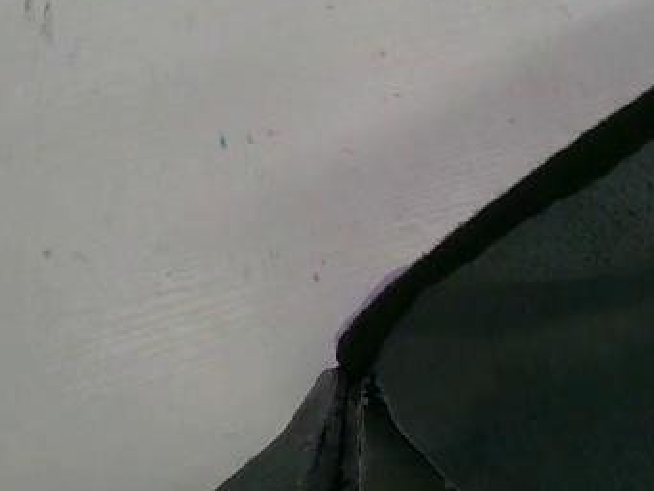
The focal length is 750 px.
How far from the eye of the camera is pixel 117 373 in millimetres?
281

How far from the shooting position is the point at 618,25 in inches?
11.09

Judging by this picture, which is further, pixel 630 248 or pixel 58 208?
pixel 58 208

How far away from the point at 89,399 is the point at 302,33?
0.159 meters

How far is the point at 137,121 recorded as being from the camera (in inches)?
11.60

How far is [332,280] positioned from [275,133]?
61 millimetres

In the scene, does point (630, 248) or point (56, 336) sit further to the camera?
point (56, 336)

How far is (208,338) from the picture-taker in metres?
0.280

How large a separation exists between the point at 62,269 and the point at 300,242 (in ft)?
0.294

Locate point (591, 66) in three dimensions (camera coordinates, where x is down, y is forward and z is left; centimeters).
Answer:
(-6.9, 28.1, -10.2)

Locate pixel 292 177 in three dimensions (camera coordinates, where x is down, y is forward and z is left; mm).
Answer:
(-26, 286, 13)

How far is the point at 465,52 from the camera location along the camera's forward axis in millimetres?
286

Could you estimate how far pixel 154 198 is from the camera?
0.950 ft

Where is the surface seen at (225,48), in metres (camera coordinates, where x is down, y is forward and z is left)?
(-0.076, 0.295, 0.039)

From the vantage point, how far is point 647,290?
0.261 m

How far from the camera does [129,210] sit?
29.0 centimetres

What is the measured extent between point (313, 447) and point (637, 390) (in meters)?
0.194

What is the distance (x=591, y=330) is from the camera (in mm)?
261

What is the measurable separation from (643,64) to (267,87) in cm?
14.5
